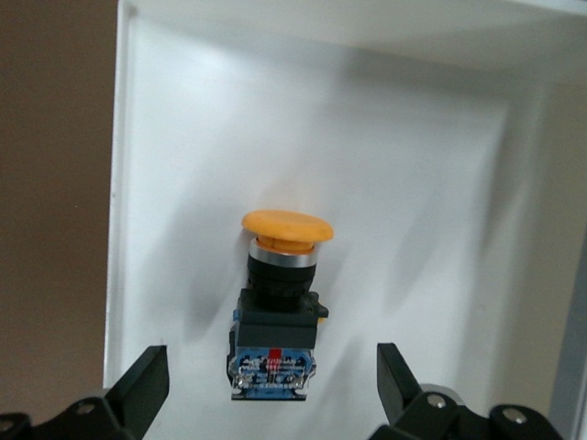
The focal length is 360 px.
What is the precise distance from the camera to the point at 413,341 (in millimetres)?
200

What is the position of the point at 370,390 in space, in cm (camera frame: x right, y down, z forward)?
(4.3, 9.7, 20.2)

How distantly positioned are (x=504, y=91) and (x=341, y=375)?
178mm

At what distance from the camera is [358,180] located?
178 millimetres

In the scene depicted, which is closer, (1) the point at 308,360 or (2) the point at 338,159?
(1) the point at 308,360

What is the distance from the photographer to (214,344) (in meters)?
0.178

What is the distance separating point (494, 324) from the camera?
20.8 cm

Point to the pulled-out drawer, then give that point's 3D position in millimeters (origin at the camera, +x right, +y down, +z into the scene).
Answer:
[413, 164], at (61, -29, 183)

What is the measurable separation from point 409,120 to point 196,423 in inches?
7.63

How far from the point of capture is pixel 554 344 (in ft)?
0.619

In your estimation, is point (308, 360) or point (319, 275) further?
point (319, 275)

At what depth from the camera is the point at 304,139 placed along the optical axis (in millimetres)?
170

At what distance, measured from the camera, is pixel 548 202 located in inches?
7.53

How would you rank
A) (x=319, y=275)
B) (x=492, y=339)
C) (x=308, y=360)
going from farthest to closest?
(x=492, y=339)
(x=319, y=275)
(x=308, y=360)

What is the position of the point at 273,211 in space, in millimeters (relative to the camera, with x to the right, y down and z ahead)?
(-10, -5, 162)

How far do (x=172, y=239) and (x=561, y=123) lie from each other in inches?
8.15

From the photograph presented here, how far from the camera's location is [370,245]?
185 mm

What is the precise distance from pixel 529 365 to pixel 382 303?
93mm
